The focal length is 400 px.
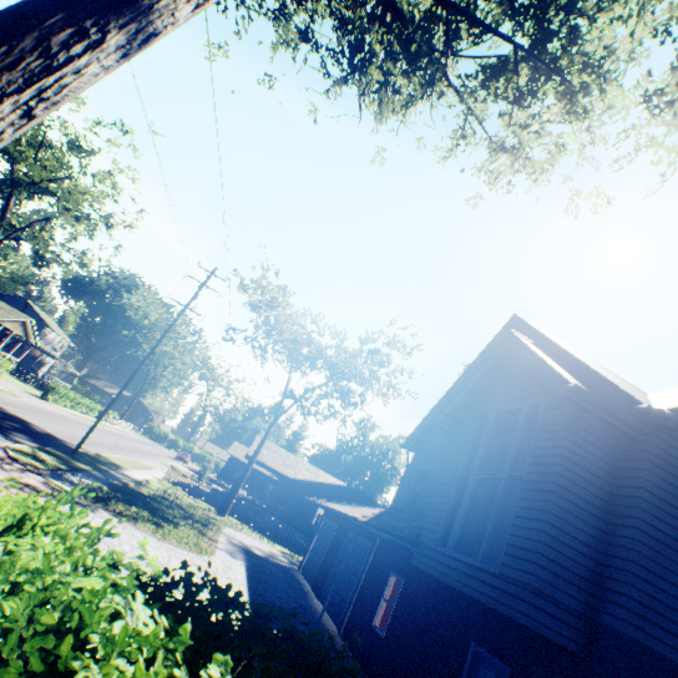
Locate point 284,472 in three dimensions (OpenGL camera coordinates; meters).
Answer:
(-4.63, -11.67, -35.27)

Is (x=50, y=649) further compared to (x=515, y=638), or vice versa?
(x=515, y=638)

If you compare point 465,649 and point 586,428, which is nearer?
point 586,428

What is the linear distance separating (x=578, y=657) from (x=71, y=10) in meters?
9.45

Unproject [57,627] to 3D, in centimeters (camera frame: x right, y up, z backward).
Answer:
(-132, -136, -196)

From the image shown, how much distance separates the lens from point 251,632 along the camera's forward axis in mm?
2641

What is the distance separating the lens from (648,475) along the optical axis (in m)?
6.69

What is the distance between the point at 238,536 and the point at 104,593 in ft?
76.8

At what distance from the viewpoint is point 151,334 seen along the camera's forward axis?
71127 mm

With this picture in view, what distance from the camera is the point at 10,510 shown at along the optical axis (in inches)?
109

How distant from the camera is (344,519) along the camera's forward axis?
65.7 feet

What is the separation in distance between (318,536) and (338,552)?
4.89m

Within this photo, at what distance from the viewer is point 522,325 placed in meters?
12.5

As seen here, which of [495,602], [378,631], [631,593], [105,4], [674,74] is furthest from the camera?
[378,631]

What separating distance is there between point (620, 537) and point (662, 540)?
0.62 metres

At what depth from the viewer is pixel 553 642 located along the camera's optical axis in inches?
262

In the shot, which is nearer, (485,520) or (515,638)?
(515,638)

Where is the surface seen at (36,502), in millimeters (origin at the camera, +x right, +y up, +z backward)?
(-1866, -1014, -2555)

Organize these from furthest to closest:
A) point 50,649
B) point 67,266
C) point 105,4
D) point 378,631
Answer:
point 67,266 → point 378,631 → point 105,4 → point 50,649

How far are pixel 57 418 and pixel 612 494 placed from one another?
37.2m

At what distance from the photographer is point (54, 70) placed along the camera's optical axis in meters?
2.36

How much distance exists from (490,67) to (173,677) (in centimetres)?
1259

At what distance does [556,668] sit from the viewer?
6390 millimetres
